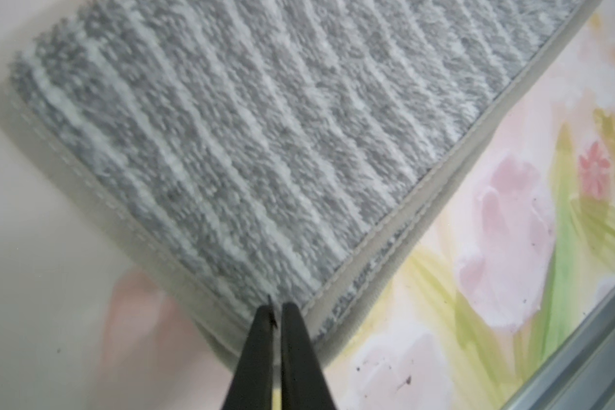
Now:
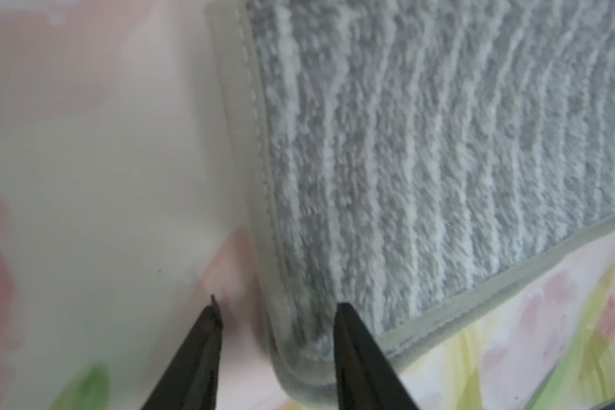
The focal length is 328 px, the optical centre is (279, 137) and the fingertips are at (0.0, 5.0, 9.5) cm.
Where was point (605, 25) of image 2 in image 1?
out of view
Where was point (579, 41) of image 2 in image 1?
out of view
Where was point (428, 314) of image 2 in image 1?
[363, 248]
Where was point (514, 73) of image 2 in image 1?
[324, 4]
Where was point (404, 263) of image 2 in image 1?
[298, 216]
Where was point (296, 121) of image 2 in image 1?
[115, 147]
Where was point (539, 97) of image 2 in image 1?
[370, 9]
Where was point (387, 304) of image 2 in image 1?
[307, 259]
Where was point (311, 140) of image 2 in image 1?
[146, 156]
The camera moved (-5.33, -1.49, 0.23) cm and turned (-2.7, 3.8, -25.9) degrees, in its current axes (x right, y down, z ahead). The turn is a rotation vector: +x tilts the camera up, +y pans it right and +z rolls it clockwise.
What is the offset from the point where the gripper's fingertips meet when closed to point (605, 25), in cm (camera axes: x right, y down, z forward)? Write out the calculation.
In image 1: out of view, so can't triangulate
Depth ≈ 11.7 cm
Right of the camera ≈ 11.7 cm
Down from the camera ≈ -3.8 cm
Offset = (right, down, depth) - fingertips = (11.7, -3.8, 11.7) - (0.0, 5.0, 9.5) = (11.7, -8.8, 2.2) cm
Between the fingers? no
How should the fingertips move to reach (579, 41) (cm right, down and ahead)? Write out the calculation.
In image 1: out of view, so can't triangulate
Depth ≈ 11.3 cm
Right of the camera ≈ 10.4 cm
Down from the camera ≈ -3.1 cm
Offset = (right, down, depth) - fingertips = (10.4, -3.1, 11.3) - (0.0, 5.0, 9.5) = (10.4, -8.1, 1.8) cm
Between the fingers? no
